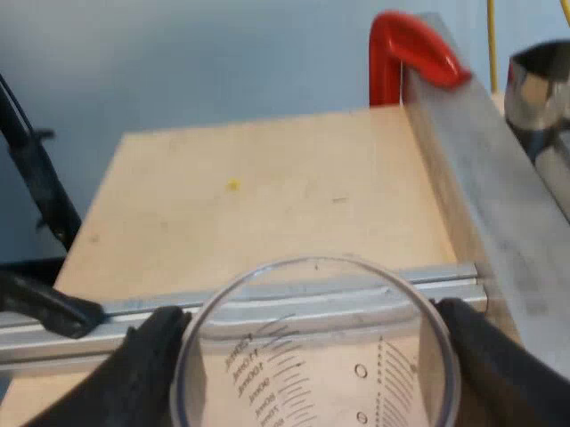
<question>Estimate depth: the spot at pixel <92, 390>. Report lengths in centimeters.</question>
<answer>8.3 centimeters</answer>
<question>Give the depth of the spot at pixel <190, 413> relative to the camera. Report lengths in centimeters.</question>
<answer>10.0 centimeters</answer>
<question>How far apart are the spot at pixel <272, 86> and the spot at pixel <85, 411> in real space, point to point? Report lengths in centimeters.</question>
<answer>94.9 centimeters</answer>
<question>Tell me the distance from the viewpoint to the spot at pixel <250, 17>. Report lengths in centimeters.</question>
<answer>90.7 centimeters</answer>
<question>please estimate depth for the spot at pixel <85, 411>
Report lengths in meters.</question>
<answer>0.077 meters</answer>
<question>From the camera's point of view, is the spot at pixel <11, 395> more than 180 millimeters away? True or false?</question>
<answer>true</answer>
